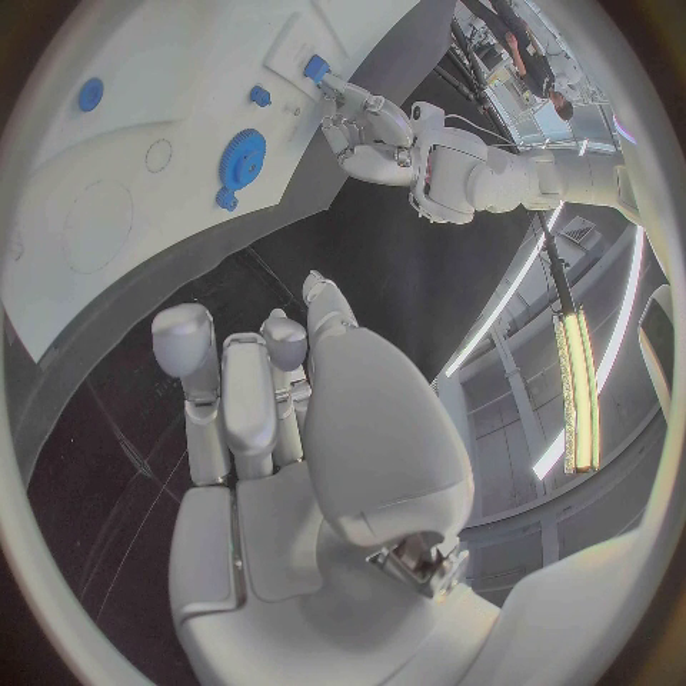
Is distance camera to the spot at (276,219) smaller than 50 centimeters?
Yes.
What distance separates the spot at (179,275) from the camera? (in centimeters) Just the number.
20.4
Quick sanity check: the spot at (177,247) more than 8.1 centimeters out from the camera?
Yes.
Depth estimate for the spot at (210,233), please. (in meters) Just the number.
0.215
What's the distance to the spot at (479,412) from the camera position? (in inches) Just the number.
90.6
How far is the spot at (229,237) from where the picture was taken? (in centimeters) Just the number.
26.7
